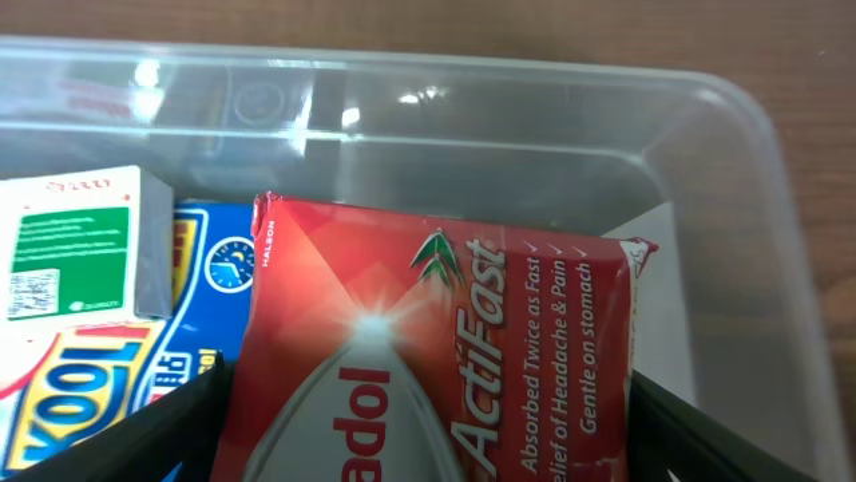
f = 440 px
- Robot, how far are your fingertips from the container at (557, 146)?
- ~8.5 centimetres
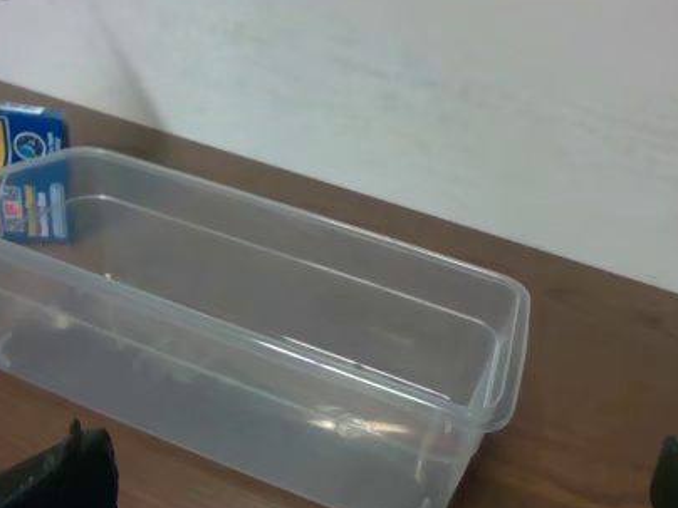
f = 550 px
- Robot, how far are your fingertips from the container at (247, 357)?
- ~15.9 centimetres
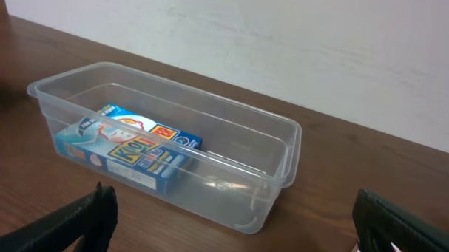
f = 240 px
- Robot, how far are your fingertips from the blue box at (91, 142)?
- ~26.8 centimetres
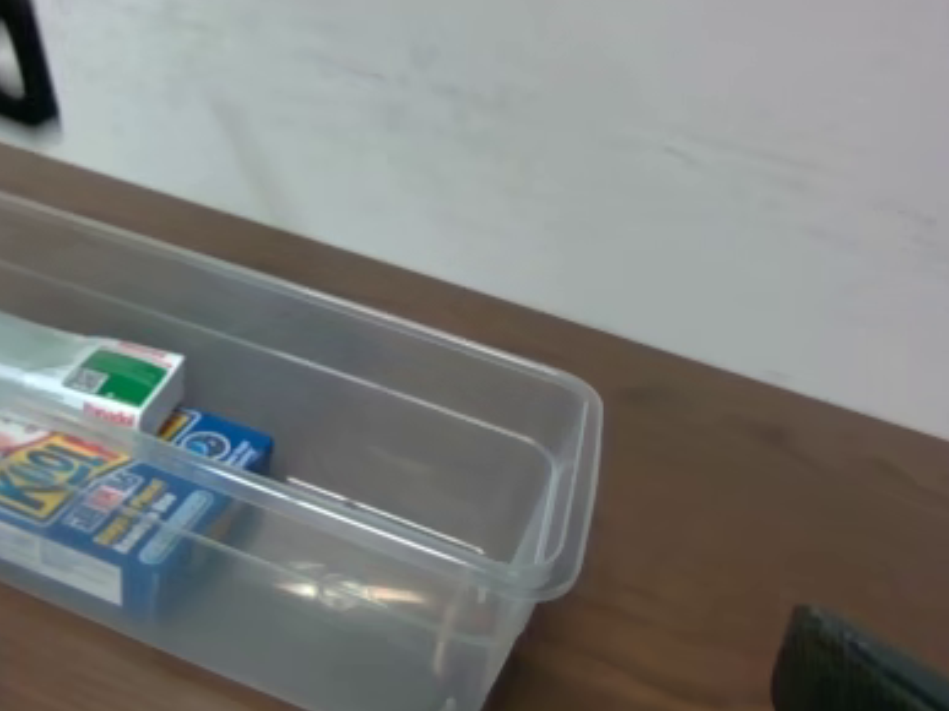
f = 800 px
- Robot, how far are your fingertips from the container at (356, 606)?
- ~15.6 centimetres
